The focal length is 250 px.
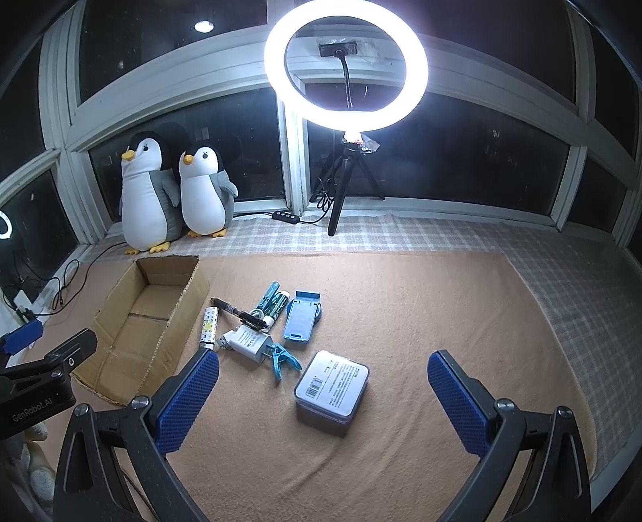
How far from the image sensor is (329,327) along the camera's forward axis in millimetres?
343

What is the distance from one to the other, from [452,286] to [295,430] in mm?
338

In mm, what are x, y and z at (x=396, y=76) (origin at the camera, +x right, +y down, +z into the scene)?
(145, -400, 350)

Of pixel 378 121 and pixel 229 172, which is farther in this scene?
pixel 229 172

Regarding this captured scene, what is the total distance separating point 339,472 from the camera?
20.0cm

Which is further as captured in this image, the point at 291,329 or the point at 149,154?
the point at 149,154

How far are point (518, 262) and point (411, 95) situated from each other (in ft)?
1.402

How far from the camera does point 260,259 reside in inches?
18.15

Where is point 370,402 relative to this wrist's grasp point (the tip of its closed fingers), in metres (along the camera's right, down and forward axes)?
(0.054, 0.107, 0.131)

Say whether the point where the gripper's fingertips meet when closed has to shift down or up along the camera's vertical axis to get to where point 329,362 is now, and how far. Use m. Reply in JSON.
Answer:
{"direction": "down", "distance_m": 0.060}

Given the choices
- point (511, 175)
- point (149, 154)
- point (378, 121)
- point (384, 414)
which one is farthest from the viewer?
point (511, 175)

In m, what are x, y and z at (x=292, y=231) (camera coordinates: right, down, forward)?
(-0.066, -0.103, 0.533)

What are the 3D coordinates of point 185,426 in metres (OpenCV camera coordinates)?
(-0.052, 0.056, 0.072)

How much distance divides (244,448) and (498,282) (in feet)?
1.621

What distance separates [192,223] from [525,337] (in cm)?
69.8

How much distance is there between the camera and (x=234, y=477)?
0.191 metres

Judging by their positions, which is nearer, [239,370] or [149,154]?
[239,370]

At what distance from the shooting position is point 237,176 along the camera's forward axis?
0.566 meters

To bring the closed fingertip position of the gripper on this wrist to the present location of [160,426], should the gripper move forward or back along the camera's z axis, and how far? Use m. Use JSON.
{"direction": "back", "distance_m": 0.072}

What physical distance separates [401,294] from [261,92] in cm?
51.0

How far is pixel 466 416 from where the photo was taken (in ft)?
0.224

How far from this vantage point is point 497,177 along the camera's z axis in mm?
533

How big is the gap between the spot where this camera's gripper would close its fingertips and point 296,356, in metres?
0.194

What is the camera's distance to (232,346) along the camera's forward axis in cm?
30.7

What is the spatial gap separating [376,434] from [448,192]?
61.2cm

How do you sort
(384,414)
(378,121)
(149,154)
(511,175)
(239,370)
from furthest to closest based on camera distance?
(511,175) → (149,154) → (378,121) → (239,370) → (384,414)

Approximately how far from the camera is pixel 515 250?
18.65 inches
